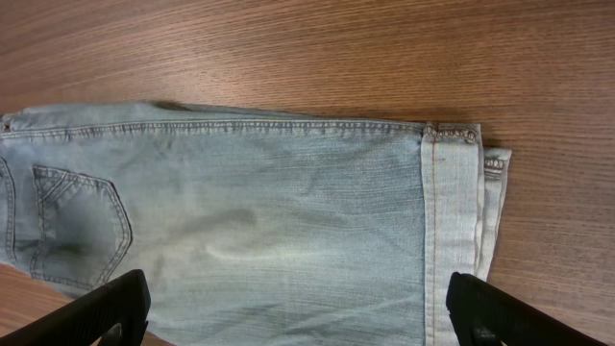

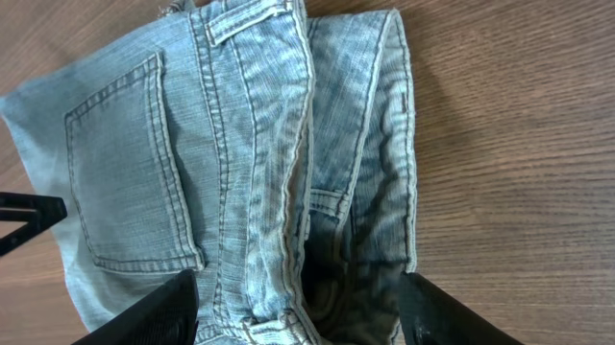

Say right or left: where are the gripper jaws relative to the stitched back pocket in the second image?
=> right
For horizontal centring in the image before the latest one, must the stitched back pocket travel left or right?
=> right
